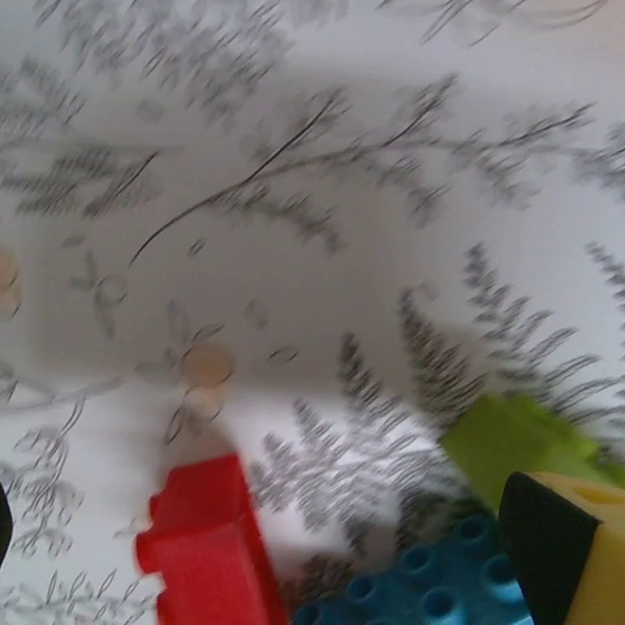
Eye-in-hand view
In image coordinates where x increases rightward, what sign, negative or positive, does the horizontal displacement from the lime lego at (517, 443) to the red lego at (212, 554) have?
negative

Would sliding the red lego at (212, 554) leftward in the image start closing the horizontal gap to the blue lego at (421, 587)?
no

Sliding the lime lego at (517, 443) straight sideways in the image until it meets the blue lego at (421, 587), which direction would it travel: right or left?
left

